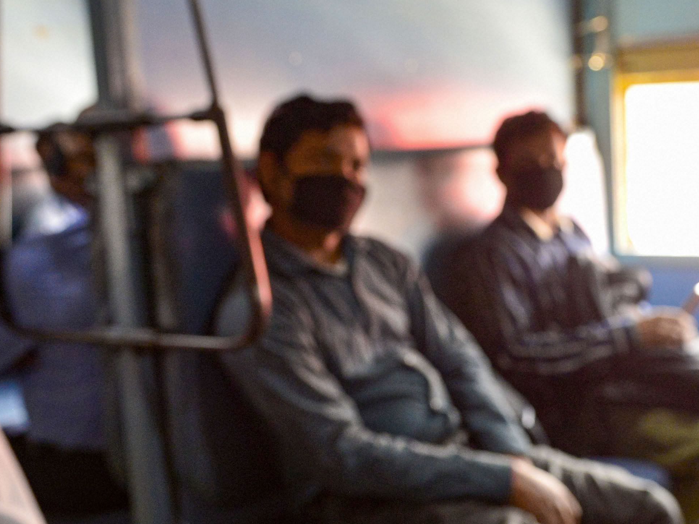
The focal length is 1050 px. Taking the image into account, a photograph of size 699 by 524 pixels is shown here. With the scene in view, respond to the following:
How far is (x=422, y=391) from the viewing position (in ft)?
8.24

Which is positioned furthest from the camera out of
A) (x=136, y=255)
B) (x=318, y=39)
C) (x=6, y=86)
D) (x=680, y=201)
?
(x=6, y=86)

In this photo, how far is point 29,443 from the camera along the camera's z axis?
9.09 feet

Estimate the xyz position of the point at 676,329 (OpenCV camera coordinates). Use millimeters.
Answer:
(1042, 214, 3284)

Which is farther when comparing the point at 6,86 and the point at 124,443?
the point at 6,86

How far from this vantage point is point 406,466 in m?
2.20

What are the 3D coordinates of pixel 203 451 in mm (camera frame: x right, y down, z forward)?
(-317, 417, 2325)

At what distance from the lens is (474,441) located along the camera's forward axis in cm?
268

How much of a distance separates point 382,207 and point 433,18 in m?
0.81

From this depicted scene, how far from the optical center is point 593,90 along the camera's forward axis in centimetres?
446

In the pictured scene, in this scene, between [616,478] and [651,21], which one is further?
[651,21]

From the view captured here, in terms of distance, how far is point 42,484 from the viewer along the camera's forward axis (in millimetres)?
2704

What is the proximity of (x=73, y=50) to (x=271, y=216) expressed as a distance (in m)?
3.20

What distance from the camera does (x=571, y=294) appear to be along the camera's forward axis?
343cm

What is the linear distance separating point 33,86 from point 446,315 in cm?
302

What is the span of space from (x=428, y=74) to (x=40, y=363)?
5.13 ft

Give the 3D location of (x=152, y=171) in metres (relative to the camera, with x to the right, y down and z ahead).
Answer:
(-0.41, -0.19, 2.26)

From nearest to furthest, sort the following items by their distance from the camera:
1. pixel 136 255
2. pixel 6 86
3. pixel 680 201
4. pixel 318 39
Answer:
pixel 136 255 < pixel 318 39 < pixel 680 201 < pixel 6 86

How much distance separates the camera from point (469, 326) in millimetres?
3210

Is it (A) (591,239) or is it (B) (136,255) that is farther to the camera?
(A) (591,239)

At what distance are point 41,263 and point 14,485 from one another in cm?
121

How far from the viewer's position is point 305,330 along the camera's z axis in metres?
2.31

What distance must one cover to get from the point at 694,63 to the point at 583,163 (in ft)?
2.14
